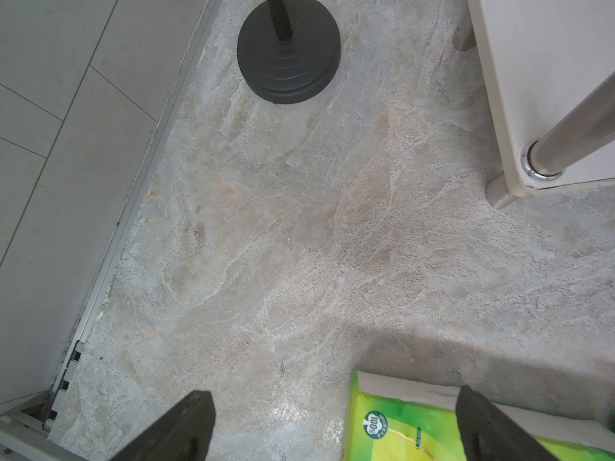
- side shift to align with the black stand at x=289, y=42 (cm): left 4.8
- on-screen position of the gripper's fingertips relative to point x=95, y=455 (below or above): above
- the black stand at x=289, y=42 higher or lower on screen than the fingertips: higher
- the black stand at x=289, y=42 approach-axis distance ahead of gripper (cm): 26.9
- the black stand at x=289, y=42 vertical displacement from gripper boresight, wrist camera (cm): up 14.1
